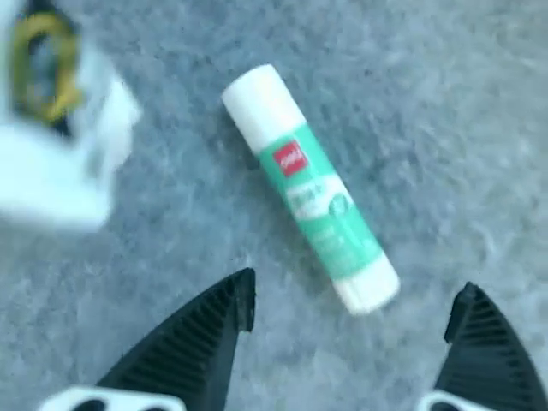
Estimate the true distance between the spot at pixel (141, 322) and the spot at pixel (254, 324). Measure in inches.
1.6 in
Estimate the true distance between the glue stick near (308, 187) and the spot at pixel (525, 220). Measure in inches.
3.4 in
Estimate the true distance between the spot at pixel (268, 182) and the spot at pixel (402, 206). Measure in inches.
2.0 in
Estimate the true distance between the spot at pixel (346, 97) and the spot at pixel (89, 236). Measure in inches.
4.1 in
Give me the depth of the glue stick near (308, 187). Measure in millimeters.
127 mm
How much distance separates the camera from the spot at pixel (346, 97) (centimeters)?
14.0 cm
